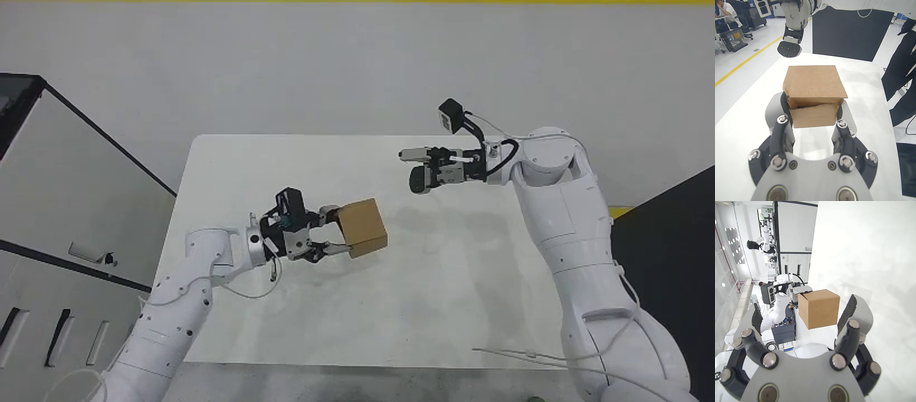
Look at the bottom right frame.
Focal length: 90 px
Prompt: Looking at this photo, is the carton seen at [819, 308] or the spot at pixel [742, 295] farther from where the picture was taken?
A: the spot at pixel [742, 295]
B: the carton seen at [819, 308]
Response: A

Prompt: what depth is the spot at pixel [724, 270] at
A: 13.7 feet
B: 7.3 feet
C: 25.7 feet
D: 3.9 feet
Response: A

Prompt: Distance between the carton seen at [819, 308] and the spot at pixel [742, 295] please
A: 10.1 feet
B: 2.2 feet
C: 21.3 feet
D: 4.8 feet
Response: C

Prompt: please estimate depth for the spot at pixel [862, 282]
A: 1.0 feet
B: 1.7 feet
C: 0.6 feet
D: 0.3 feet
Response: A

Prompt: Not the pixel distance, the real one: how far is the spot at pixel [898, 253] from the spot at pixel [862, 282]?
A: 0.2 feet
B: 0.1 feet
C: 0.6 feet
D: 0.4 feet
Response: D

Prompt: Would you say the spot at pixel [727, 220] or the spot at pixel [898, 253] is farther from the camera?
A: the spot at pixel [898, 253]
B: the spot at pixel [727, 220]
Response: B

